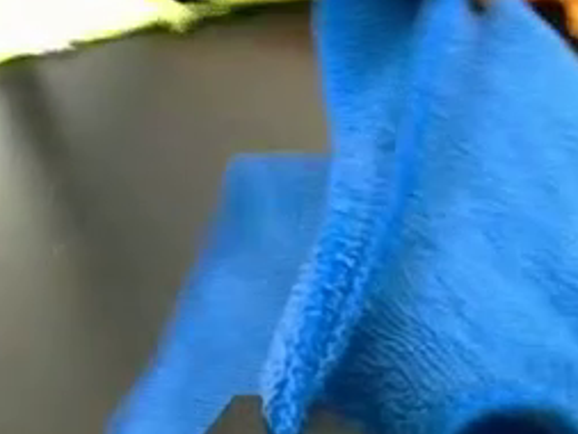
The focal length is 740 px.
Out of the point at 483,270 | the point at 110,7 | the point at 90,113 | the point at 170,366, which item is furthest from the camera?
the point at 110,7

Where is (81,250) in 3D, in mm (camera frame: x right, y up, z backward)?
(-77, -12, -266)

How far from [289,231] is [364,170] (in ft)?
0.435

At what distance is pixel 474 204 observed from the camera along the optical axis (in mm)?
133

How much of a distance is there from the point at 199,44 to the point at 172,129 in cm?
6.2

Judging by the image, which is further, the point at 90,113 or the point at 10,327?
the point at 90,113

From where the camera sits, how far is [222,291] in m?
0.233

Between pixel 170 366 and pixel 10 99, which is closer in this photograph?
pixel 170 366

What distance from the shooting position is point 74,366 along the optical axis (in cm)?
22.6

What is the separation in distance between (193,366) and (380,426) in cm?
11.5

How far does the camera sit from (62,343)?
0.767 feet

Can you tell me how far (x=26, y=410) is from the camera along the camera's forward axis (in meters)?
0.217

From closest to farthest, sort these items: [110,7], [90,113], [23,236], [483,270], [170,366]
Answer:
[483,270] → [170,366] → [23,236] → [90,113] → [110,7]

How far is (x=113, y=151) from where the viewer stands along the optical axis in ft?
1.002

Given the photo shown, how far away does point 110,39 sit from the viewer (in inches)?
14.79

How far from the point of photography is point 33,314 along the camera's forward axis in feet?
0.810

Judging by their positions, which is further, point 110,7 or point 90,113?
point 110,7

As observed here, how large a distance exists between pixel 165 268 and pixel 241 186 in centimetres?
4.1

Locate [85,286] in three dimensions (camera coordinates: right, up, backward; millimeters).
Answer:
(-71, -24, -251)

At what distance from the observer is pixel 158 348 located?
224mm

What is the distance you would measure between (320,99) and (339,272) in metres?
0.204

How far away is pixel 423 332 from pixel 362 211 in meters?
0.021

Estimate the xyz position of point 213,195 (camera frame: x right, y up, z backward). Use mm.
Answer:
(-28, 8, -272)
